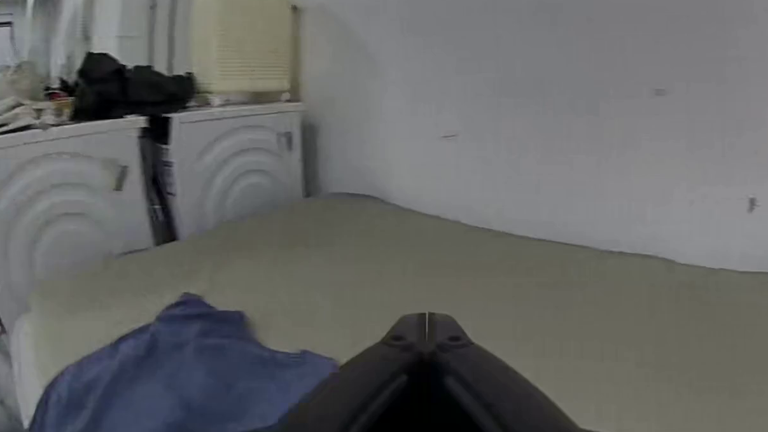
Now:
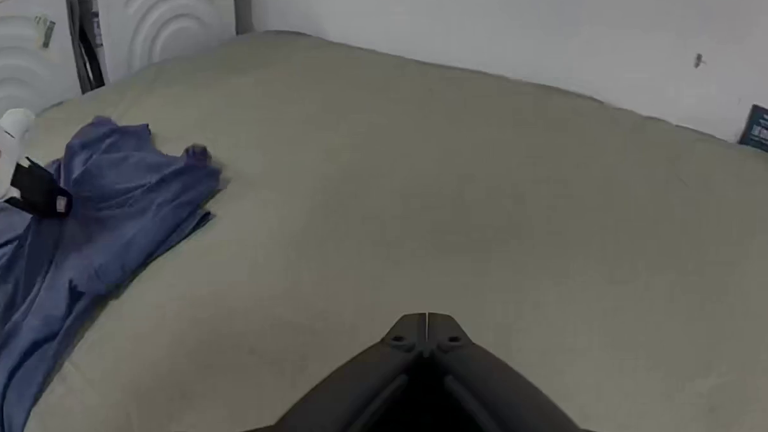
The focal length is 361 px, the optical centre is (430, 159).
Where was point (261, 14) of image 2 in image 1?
[328, 175]
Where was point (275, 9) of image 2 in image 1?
[342, 170]
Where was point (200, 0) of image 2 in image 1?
[270, 157]
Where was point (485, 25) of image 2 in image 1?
[550, 194]
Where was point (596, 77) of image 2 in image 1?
[657, 236]
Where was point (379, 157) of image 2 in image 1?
hidden
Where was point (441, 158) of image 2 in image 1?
[536, 360]
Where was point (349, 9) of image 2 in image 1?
[416, 176]
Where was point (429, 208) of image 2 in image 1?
hidden
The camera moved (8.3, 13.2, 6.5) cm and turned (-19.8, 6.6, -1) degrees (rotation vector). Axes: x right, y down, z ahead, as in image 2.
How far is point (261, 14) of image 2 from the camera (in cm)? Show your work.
Match in image 1: (328, 175)
Lens distortion: too large to triangulate
Estimated depth ≈ 130.2 cm
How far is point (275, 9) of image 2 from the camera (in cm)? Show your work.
Match in image 1: (342, 170)
Lens distortion: too large to triangulate
Estimated depth ≈ 126.3 cm
